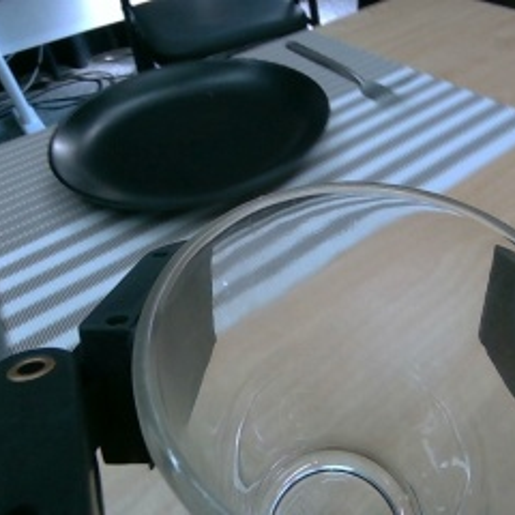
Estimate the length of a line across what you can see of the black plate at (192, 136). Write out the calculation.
Physical size ≈ 20.4 cm
Opposite edges: (51, 153), (327, 116)
Size in the image = √((327 - 51)² + (153 - 116)²) = 278 px
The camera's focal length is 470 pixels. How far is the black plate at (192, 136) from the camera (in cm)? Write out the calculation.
Depth = focal length · physical size / size in the image = 470 · 20.4 / 278 = 34.5 cm
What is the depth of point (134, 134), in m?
0.38
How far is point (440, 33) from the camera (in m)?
0.51
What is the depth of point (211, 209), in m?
0.32
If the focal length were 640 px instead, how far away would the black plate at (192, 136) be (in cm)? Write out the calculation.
Depth = focal length · physical size / size in the image = 640 · 20.4 / 278 = 47.0 cm
